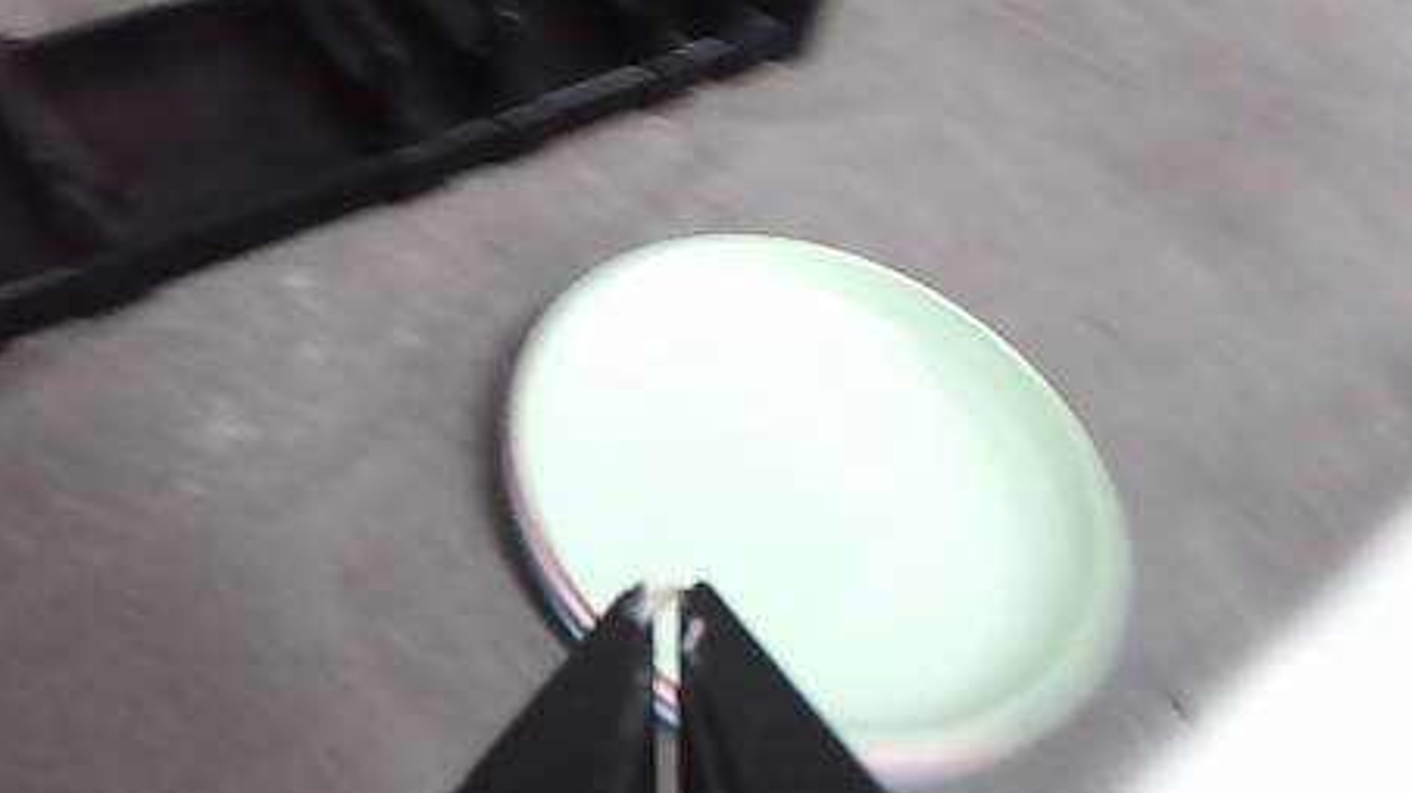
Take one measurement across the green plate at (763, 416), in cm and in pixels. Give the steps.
Physical span ~ 22.0 cm
Edges: (523, 353), (1119, 627)
Span in the image = sqrt((1119 - 523)**2 + (627 - 353)**2) = 656 px
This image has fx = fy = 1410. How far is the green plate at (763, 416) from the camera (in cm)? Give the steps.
Depth = focal length * physical span / span in the image = 1410 * 22.0 / 656 = 47.3 cm
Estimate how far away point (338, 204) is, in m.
0.525
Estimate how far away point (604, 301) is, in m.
0.506
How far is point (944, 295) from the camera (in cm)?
58.1
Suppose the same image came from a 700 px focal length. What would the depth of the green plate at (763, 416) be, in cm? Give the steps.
Depth = focal length * physical span / span in the image = 700 * 22.0 / 656 = 23.5 cm
